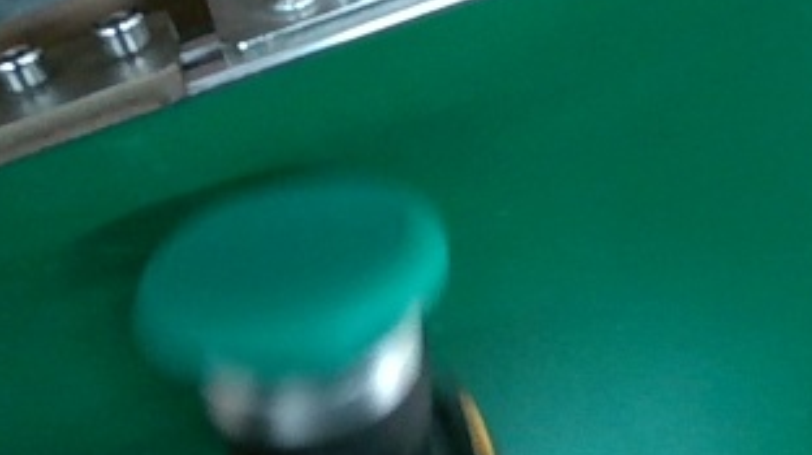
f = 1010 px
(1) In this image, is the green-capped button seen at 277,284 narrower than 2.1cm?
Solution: No
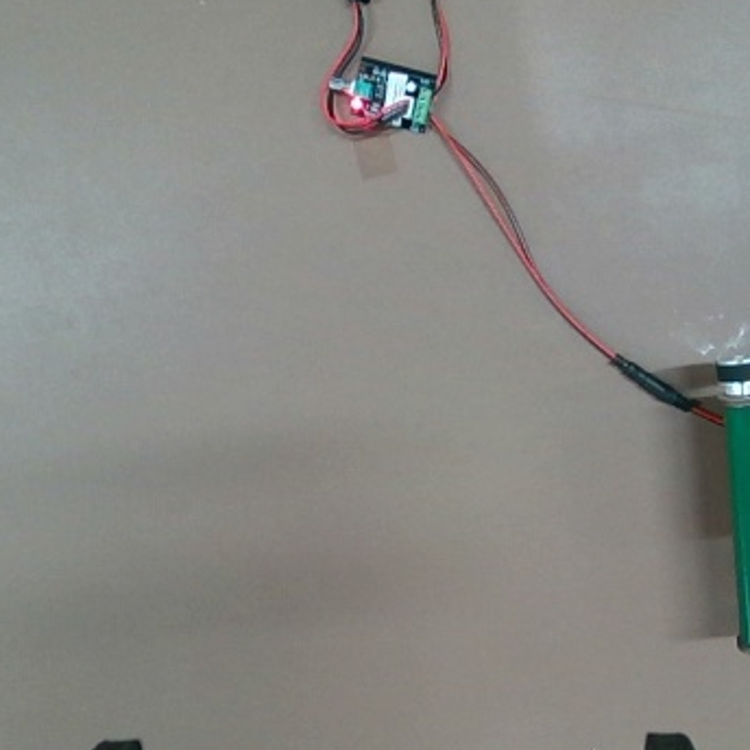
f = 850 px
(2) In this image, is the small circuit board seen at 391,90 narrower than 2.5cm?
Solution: No
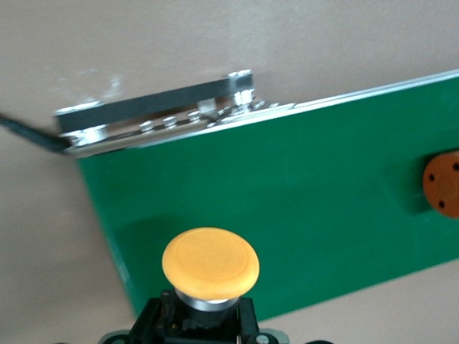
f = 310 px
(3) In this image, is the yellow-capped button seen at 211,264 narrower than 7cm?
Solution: Yes
